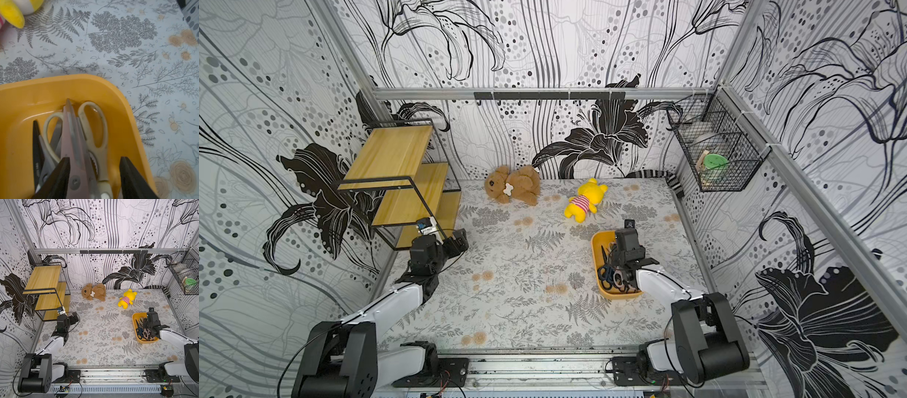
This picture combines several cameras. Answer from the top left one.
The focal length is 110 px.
L/R offset from the jaws to the orange-yellow storage box near (6, 112) ... left by 4 in
Wrist image vertical direction from the gripper's centerline for the orange-yellow storage box near (6, 112) ... up
